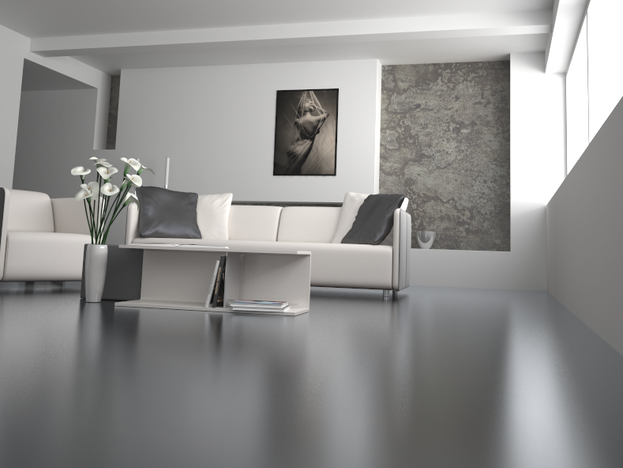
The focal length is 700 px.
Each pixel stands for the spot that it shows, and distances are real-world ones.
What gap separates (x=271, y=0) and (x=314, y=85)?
199 centimetres

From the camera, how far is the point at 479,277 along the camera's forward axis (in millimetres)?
7318

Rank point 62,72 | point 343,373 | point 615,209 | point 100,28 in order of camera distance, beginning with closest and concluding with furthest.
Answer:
point 343,373 < point 615,209 < point 100,28 < point 62,72

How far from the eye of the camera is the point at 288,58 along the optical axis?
7.82m

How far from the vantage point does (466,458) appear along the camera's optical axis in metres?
1.13

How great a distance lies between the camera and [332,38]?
6.54 meters

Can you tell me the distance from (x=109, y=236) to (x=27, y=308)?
5291 mm

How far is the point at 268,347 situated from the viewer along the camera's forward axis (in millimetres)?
2311

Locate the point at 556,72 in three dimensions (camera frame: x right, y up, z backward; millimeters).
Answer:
(2561, 1684, -7122)

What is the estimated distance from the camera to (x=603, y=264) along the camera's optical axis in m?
2.84

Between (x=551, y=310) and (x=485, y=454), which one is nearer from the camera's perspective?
(x=485, y=454)

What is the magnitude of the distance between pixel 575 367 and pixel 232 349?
1.04 metres

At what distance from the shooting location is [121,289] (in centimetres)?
402

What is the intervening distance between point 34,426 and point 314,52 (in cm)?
673

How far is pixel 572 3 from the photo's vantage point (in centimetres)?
515

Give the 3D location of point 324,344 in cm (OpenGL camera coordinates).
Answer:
(4, -37, -244)

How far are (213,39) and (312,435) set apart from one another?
20.0ft

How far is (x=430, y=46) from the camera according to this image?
7145mm

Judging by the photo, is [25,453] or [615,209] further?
[615,209]

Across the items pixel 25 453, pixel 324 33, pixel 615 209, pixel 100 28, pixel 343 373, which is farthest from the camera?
pixel 100 28

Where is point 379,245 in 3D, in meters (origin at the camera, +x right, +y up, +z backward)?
(0.51, -0.08, -5.25)

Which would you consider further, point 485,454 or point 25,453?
point 485,454

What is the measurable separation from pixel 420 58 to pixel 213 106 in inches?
98.6
